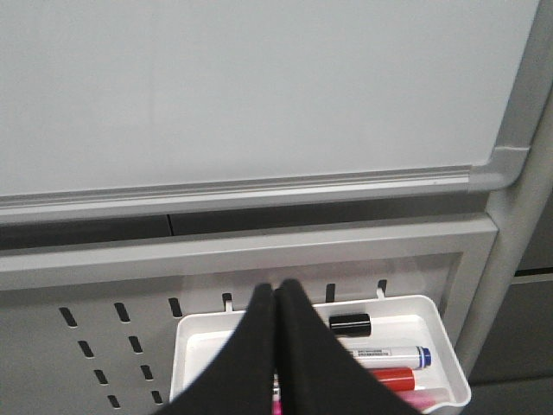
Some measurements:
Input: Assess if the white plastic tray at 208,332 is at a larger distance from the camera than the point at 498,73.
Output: Yes
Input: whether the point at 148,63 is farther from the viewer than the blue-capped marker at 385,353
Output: No
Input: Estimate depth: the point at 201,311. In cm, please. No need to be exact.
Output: 33 cm
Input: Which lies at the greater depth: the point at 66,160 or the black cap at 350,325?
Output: The black cap at 350,325
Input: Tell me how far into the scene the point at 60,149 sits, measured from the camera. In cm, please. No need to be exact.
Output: 23 cm
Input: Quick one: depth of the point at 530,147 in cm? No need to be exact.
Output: 25 cm
